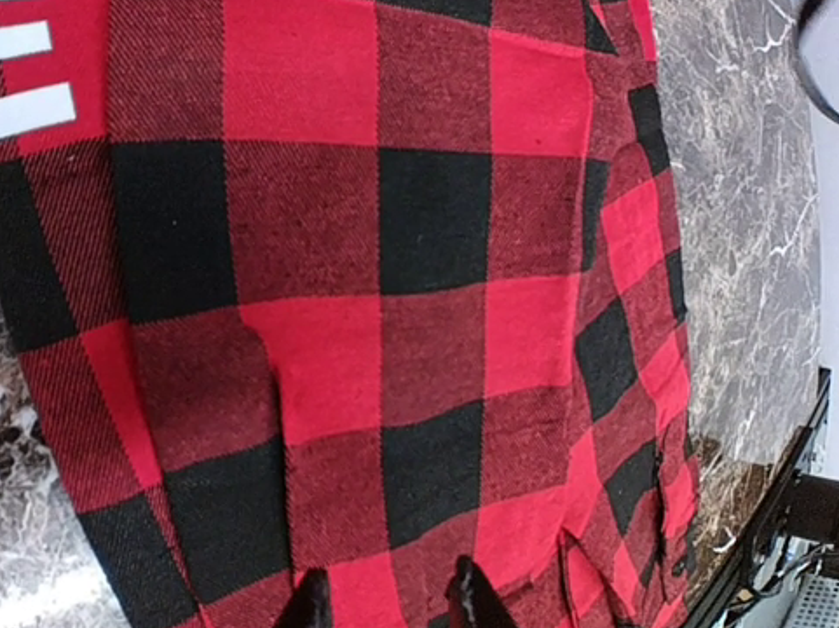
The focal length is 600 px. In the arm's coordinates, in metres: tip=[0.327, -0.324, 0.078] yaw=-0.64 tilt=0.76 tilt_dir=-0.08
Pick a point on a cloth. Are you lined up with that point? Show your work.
Cloth: at (396, 213)
Where the gripper would land if lowered straight down: (255, 496)
Offset right in the image ≈ 0.038 m
Offset up in the image ≈ 0.066 m
Image right, in the arm's axes = (cos(yaw), sin(yaw)) = (cos(-0.64), sin(-0.64)) = (0.802, -0.597)
Image up, in the arm's axes = (-sin(yaw), cos(yaw)) = (0.597, 0.802)
Move = offset right × image right + offset up × image up = 0.038 × (0.802, -0.597) + 0.066 × (0.597, 0.802) = (0.070, 0.030) m
Goal = tip + move = (0.327, -0.324) + (0.070, 0.030) = (0.397, -0.294) m
Distance to move = √(0.070² + 0.030²) = 0.076 m
Lined up (within 0.02 m)? 0.076 ≥ 0.02, so no
